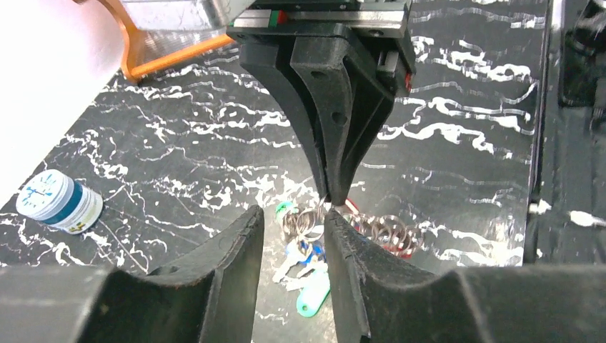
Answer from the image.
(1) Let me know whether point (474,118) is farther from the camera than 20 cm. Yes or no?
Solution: Yes.
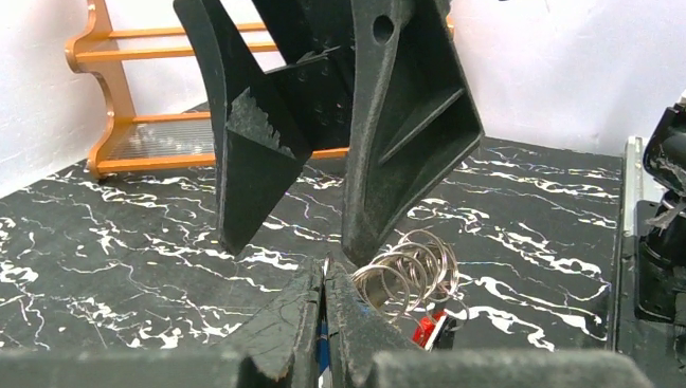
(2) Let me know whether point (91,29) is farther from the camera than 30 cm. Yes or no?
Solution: Yes.
